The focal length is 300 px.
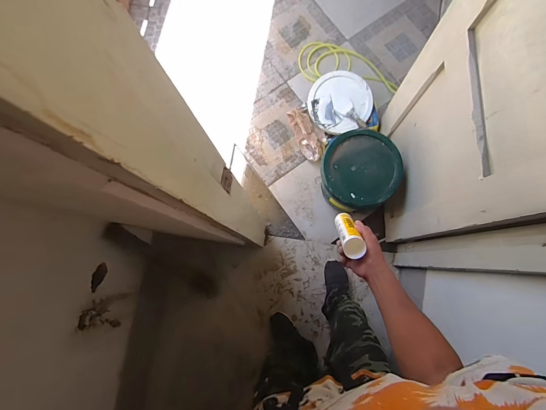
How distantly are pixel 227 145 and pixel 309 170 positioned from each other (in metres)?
0.498

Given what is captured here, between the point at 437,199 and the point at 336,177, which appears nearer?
the point at 437,199

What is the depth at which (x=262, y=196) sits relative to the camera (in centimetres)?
171.9

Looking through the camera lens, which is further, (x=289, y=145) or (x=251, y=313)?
(x=289, y=145)

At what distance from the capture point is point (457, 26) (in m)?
0.865

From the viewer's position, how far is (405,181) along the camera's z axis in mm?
1362

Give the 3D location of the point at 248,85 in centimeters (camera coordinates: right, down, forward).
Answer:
(-14.6, -73.4, 189.7)

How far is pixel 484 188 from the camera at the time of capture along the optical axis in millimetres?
741

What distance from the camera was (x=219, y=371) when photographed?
1487 mm

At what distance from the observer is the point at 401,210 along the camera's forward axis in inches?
56.11

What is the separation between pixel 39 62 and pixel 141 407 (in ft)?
5.156

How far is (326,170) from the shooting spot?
51.29 inches

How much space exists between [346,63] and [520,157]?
4.634 feet

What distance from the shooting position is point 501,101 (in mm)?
712

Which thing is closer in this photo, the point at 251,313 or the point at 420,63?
the point at 420,63

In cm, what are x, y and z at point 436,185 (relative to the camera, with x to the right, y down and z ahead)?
(53.9, -6.3, 98.5)

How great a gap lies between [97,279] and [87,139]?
935mm

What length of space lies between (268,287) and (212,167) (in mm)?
1180

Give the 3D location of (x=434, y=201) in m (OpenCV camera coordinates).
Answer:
(0.544, -0.011, 1.008)

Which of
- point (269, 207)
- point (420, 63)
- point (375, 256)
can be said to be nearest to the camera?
point (375, 256)

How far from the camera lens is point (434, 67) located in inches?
40.48

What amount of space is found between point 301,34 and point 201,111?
80.8 cm

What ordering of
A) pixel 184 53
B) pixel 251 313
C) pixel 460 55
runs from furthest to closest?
pixel 184 53, pixel 251 313, pixel 460 55
